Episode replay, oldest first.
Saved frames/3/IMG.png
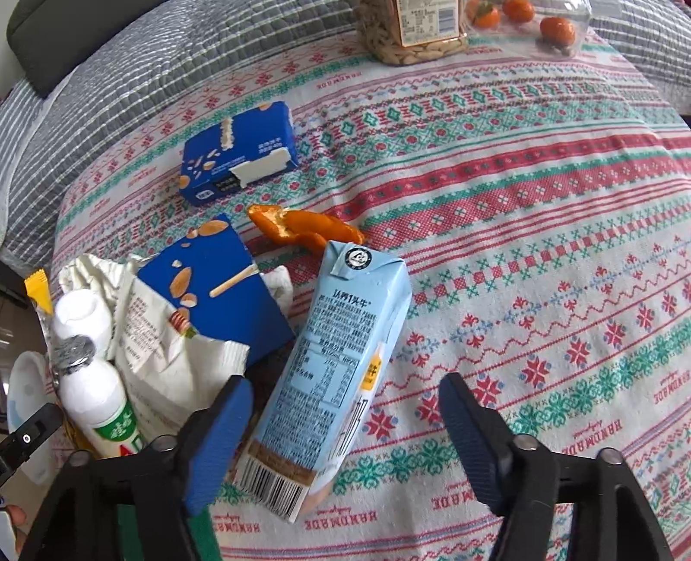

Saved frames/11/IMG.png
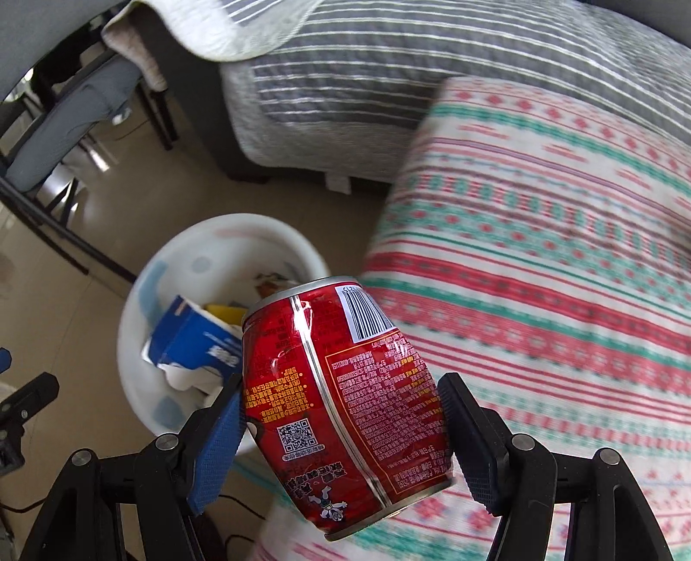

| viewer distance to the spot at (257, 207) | 66.9 cm |
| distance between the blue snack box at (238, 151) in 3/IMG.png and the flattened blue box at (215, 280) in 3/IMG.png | 10.5 cm |
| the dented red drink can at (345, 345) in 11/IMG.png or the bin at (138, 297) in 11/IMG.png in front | the dented red drink can |
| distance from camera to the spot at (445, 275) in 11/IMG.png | 17.3 cm |
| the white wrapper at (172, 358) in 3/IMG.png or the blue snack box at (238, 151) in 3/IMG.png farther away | the blue snack box |
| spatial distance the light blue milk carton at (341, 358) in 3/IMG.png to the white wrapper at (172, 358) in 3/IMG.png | 7.7 cm |
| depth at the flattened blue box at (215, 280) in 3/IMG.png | 15.5 cm |
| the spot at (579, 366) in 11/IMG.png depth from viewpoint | 13.5 cm |
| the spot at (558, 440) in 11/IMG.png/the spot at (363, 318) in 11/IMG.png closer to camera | the spot at (363, 318) in 11/IMG.png |
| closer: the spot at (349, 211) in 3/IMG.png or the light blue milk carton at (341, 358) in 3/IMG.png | the light blue milk carton at (341, 358) in 3/IMG.png |
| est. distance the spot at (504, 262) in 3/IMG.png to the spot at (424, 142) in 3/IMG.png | 9.8 cm |
